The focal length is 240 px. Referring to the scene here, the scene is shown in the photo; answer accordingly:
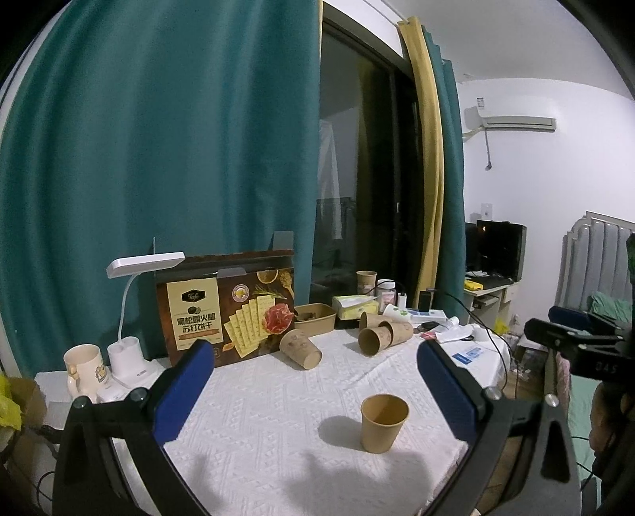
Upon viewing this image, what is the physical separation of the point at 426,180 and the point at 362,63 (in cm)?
92.5

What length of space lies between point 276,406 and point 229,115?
71.4 cm

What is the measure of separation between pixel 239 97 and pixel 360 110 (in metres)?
1.079

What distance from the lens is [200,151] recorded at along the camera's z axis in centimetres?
50.9

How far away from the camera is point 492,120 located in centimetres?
153.5

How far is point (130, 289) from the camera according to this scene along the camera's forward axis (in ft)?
1.574

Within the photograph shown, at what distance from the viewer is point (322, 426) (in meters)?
0.362

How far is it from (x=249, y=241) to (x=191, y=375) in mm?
634

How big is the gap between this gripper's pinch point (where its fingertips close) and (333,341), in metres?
0.581

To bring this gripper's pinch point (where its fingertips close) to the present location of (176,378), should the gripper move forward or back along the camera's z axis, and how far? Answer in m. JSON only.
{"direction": "back", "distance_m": 0.056}

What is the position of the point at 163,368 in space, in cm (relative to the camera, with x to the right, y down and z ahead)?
(-36.6, 24.0, 47.4)

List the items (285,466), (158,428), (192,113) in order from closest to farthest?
(158,428) → (285,466) → (192,113)

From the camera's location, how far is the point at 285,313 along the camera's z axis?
2.051 ft

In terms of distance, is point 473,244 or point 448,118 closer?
point 448,118

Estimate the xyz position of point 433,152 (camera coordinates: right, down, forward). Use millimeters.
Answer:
(626, -622, 1072)

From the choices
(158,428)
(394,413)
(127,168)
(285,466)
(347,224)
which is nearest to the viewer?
(158,428)

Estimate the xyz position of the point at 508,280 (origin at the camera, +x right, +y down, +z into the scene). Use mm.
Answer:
(1500, 82, 1453)

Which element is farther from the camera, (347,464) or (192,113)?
(192,113)

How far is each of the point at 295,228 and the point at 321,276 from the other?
0.839 meters

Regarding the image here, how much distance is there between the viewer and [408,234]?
4.450 ft

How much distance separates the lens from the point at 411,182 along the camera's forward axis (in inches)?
51.32

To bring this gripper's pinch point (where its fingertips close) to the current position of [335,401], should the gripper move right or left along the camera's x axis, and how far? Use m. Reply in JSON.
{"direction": "right", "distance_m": 0.040}

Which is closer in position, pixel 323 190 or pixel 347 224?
pixel 323 190

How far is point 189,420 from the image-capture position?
13.20 inches

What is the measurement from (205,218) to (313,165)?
333 millimetres

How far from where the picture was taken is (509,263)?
4.999 feet

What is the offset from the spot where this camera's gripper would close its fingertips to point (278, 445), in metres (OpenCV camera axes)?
(-0.058, 0.245, 0.181)
